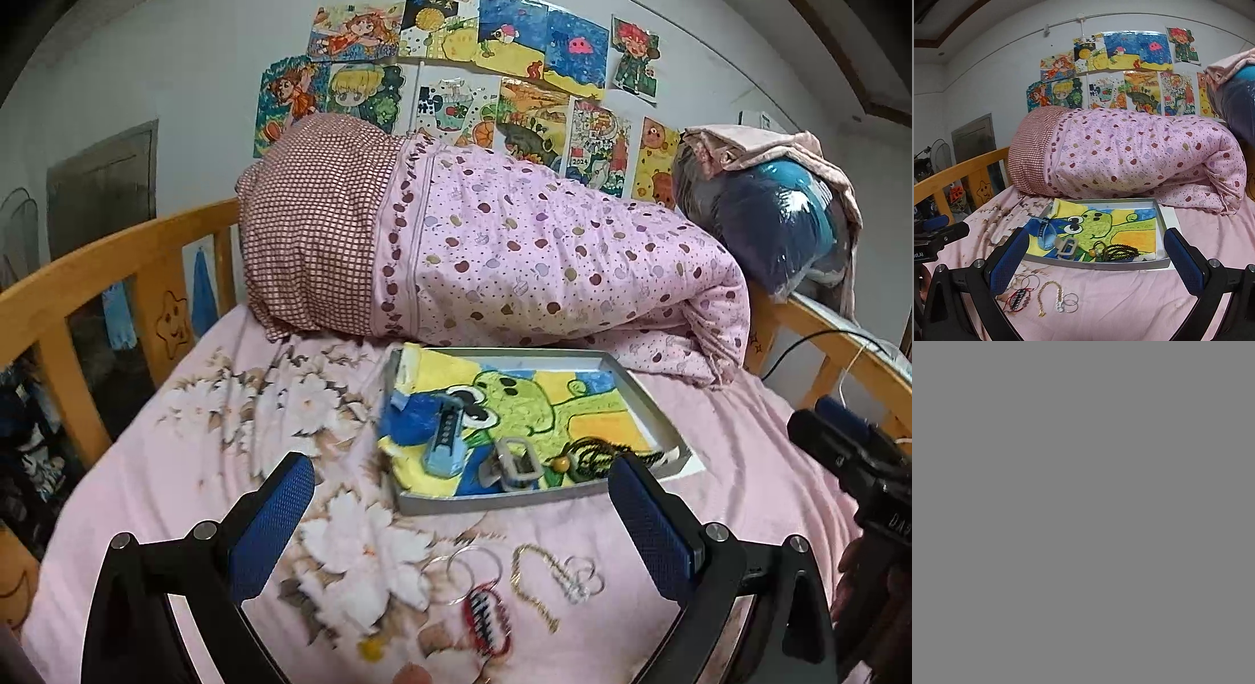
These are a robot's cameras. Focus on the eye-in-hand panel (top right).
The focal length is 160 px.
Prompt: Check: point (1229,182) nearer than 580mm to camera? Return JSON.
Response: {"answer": true}

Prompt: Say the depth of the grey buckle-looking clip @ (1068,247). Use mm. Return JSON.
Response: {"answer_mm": 333}

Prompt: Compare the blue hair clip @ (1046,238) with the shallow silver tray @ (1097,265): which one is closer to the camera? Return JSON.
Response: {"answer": "shallow silver tray"}

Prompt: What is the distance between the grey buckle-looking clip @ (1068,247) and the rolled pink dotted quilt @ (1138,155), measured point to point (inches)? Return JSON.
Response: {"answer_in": 12.1}

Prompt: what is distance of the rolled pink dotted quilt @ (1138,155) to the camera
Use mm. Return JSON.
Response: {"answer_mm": 437}

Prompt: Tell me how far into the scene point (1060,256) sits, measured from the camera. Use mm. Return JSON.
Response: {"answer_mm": 316}

